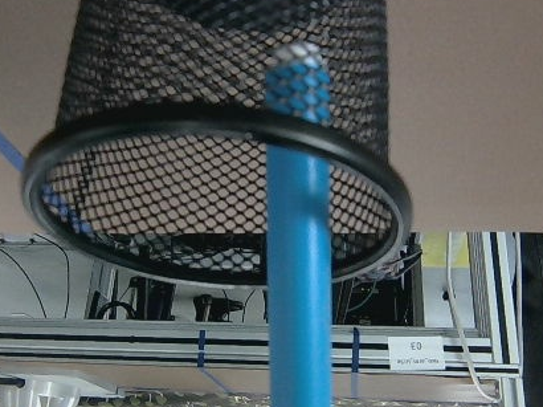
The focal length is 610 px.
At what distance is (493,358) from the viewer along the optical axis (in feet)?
3.03

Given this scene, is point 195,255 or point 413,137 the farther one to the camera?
point 413,137

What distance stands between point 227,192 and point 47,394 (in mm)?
1066

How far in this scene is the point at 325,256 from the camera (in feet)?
0.47

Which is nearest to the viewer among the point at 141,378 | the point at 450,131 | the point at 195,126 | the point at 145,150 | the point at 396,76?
the point at 195,126

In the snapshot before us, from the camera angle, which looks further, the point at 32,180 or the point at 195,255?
the point at 195,255

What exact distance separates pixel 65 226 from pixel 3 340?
3.248 feet

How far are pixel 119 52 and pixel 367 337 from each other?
88.5 cm

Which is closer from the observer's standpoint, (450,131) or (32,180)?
(32,180)

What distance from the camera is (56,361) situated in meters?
1.01

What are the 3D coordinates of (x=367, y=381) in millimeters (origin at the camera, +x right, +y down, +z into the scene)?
(156, 290, 996)

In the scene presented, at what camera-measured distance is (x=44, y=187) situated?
0.438 ft

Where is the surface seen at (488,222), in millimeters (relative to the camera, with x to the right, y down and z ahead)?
(124, 11, 358)

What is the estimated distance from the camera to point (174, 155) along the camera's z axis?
0.18m

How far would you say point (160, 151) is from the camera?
17.8 cm

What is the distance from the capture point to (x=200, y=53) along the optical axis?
0.12 metres

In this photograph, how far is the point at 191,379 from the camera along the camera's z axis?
42.51 inches

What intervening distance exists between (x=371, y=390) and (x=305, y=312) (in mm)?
991

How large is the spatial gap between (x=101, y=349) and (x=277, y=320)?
92.6cm

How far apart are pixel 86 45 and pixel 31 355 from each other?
99.0cm

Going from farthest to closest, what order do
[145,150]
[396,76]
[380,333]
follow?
1. [380,333]
2. [396,76]
3. [145,150]

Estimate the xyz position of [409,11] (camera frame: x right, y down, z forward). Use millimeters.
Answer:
(47, -65, 215)

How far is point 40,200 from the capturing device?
13.7cm
